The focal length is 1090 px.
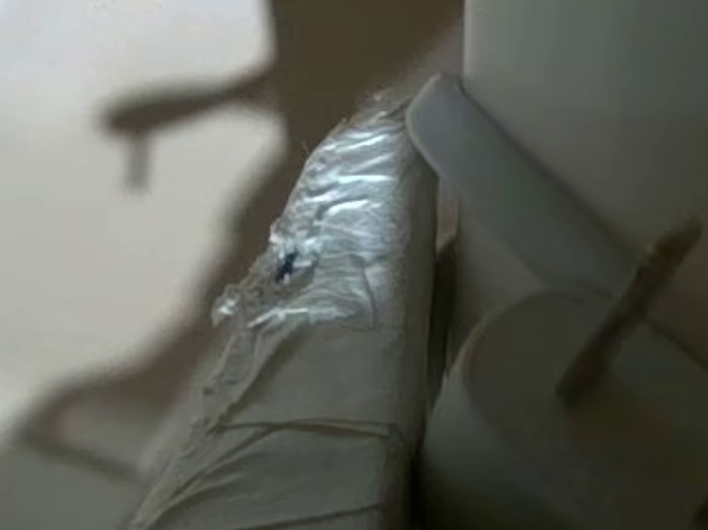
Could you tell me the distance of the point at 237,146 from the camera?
0.27 meters

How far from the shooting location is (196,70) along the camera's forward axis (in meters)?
0.26

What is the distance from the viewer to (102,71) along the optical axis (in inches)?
10.39

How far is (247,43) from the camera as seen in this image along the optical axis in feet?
0.85

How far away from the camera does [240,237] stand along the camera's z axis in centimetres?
28.7

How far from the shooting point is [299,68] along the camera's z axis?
261 mm

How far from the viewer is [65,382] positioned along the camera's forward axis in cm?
31.0

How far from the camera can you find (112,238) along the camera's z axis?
287 millimetres
